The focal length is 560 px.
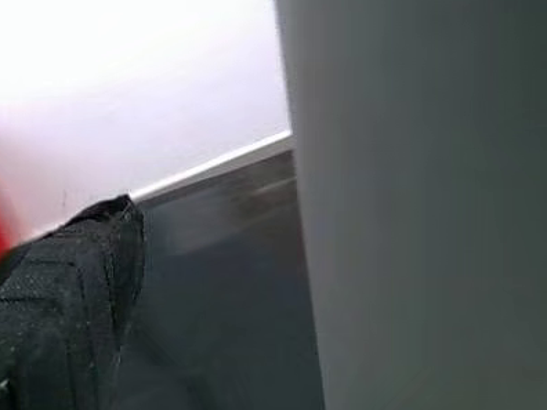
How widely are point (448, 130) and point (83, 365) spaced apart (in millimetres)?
56

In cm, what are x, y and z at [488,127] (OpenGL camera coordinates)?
(1.5, 0.5, -3.8)

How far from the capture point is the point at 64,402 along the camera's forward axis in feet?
0.225

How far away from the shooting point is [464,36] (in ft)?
0.117

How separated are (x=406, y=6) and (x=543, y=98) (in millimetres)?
11

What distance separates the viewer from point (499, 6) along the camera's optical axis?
3.4 centimetres

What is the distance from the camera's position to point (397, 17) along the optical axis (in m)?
0.037

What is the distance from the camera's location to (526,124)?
0.037 metres

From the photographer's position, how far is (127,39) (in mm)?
793

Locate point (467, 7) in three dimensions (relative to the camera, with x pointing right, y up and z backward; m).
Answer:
(0.012, 0.013, -0.035)

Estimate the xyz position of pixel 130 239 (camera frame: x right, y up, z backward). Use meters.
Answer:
(-0.024, -0.006, -0.092)

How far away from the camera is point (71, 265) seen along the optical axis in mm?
77

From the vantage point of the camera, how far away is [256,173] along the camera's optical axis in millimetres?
433

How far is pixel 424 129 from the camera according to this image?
40mm
